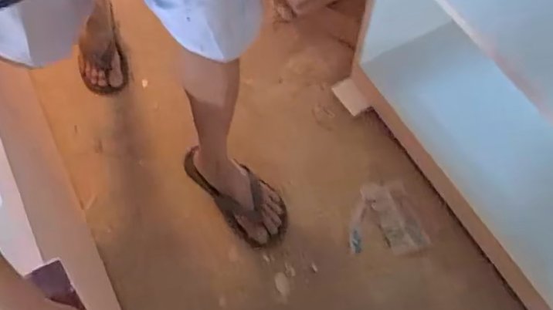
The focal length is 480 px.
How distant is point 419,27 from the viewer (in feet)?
3.94

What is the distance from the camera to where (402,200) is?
101.6cm

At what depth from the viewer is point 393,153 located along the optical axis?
3.522ft

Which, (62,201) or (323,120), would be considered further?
(323,120)

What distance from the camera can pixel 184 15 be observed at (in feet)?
2.13

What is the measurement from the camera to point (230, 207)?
37.95 inches

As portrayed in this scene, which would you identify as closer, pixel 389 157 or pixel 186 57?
pixel 186 57

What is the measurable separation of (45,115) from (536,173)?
103.6 cm

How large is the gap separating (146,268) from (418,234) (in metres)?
0.55

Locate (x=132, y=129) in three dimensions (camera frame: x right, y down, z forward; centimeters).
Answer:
(-33.6, -5.9, 112.5)

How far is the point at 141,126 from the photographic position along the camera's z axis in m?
1.13

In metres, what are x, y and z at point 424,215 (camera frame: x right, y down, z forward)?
(0.306, 0.126, 0.999)

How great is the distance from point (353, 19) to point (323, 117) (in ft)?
1.03

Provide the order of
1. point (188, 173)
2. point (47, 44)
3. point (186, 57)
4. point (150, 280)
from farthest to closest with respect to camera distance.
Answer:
point (188, 173)
point (150, 280)
point (186, 57)
point (47, 44)

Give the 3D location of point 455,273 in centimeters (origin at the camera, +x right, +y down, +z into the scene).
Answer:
(35.3, 23.4, 95.3)

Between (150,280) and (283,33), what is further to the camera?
(283,33)

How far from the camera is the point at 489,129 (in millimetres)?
1032

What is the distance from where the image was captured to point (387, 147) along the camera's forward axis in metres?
1.08

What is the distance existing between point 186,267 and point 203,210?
0.13m

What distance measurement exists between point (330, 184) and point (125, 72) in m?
0.57

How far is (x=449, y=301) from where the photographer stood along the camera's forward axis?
0.93m

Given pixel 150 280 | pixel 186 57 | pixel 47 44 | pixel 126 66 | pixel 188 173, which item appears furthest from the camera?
pixel 126 66

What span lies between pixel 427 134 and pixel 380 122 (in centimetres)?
14.8
